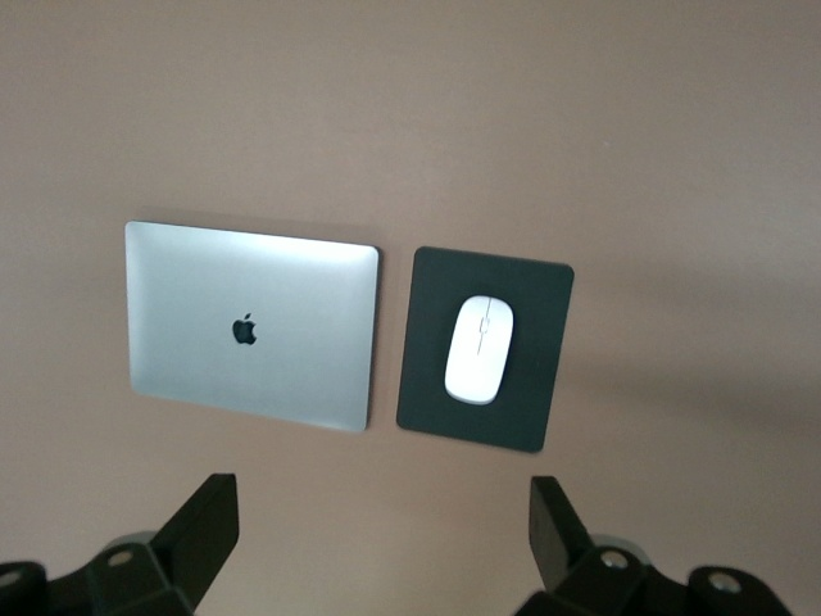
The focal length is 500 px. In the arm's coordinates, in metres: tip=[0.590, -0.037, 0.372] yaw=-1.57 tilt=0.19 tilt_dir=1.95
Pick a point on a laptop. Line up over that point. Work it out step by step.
Laptop: at (249, 321)
Where the gripper would land: (465, 319)
Error right in the image ≈ -0.247 m
Error up in the image ≈ -0.008 m
Image right, in the arm's axes = (cos(yaw), sin(yaw)) = (cos(-1.57), sin(-1.57)) = (0.001, -1.000)
Image up, in the arm's axes = (-sin(yaw), cos(yaw)) = (1.000, 0.001)
Move = error right * image right + error up * image up = -0.247 * (0.001, -1.000) + (-0.008) * (1.000, 0.001) = (-0.008, 0.247) m
Goal = tip + move = (0.590, -0.037) + (-0.008, 0.247) = (0.582, 0.210) m
Length of the move = sqrt((-0.008)^2 + 0.247^2) = 0.247 m
Lined up already (within 0.02 m)? 0.247 >= 0.02, so no
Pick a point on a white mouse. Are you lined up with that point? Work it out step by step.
White mouse: at (477, 358)
Where the gripper would land: (465, 319)
Error right in the image ≈ 0.013 m
Error up in the image ≈ -0.041 m
Image right, in the arm's axes = (cos(yaw), sin(yaw)) = (cos(-1.57), sin(-1.57)) = (0.001, -1.000)
Image up, in the arm's axes = (-sin(yaw), cos(yaw)) = (1.000, 0.001)
Move = error right * image right + error up * image up = 0.013 * (0.001, -1.000) + (-0.041) * (1.000, 0.001) = (-0.041, -0.013) m
Goal = tip + move = (0.590, -0.037) + (-0.041, -0.013) = (0.549, -0.050) m
Length of the move = sqrt((-0.041)^2 + (-0.013)^2) = 0.043 m
Lined up (within 0.02 m)? 0.043 >= 0.02, so no
